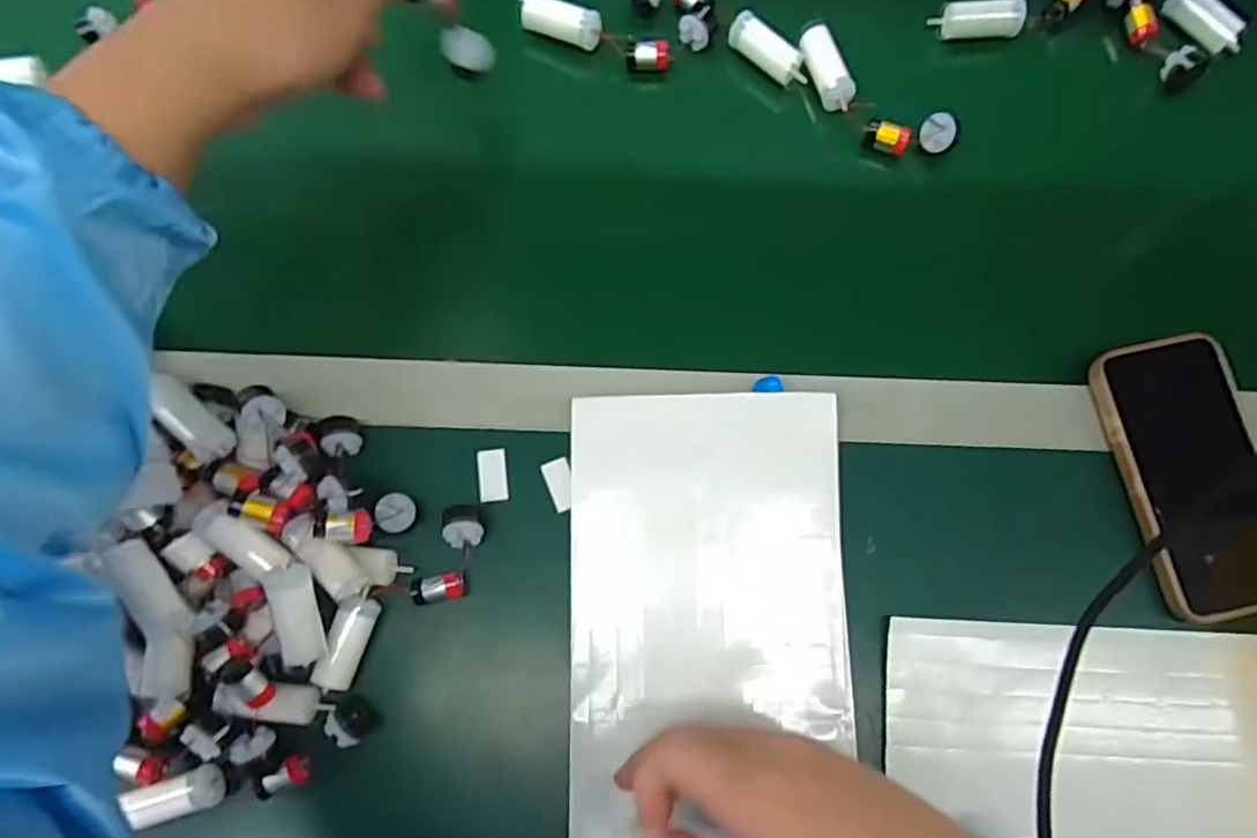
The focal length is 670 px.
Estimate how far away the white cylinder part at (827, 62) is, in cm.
43.8
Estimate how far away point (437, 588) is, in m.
0.363
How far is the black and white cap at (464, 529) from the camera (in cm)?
37.5
